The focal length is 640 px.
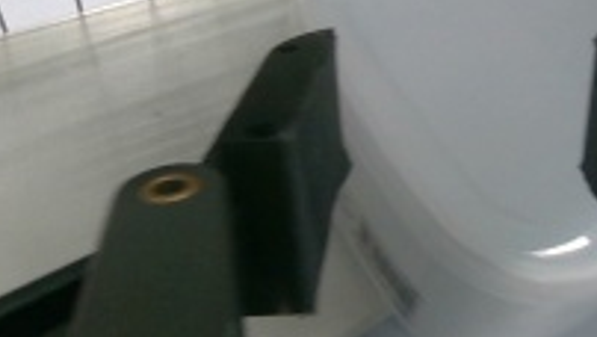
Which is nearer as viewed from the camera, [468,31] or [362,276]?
[468,31]

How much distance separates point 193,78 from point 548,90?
12.7 cm

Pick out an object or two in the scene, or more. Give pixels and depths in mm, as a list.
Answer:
- container [492,25]: 172 mm

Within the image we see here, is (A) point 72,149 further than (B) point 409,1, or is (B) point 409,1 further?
(A) point 72,149

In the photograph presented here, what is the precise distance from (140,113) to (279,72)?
137 millimetres

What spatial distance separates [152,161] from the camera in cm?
21.4

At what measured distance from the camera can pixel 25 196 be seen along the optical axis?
0.678 feet

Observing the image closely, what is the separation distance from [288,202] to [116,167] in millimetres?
142

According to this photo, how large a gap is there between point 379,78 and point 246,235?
3.32 inches

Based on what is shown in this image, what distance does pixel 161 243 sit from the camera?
69 mm

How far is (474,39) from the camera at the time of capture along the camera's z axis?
169mm

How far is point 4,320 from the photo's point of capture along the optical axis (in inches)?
2.89

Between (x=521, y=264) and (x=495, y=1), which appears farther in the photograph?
(x=495, y=1)

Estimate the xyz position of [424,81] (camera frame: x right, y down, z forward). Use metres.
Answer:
(0.032, -0.022, 0.158)

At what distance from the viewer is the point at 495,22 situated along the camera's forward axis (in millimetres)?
173

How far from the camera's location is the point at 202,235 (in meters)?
0.070

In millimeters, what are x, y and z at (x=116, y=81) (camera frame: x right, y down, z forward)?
(-61, -30, 233)

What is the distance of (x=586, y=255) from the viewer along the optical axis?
0.436ft
